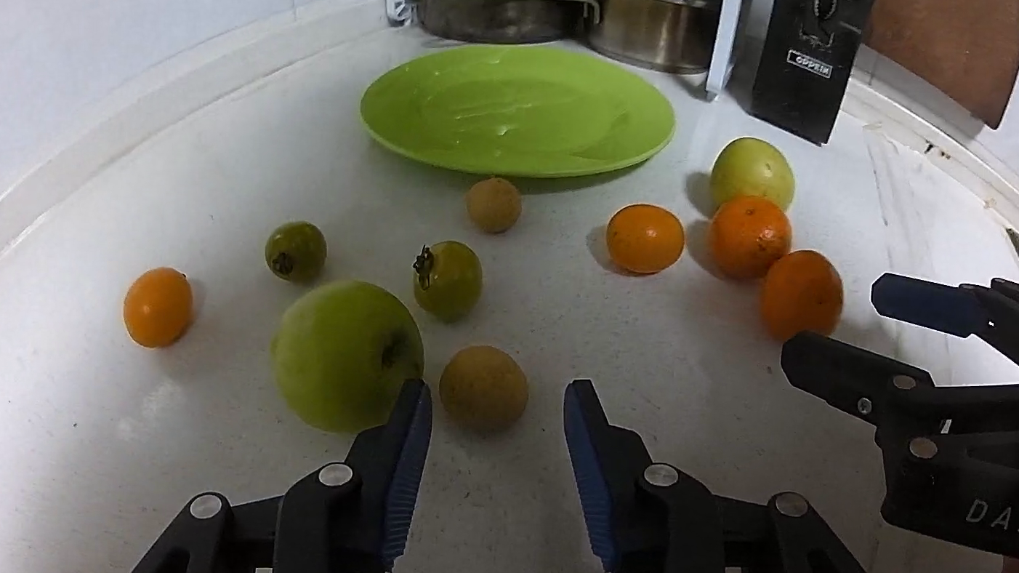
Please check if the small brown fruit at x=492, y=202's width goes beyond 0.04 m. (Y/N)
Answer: N
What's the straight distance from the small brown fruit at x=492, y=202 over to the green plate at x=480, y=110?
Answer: 0.132 m
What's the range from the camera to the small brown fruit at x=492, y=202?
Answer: 0.204 m
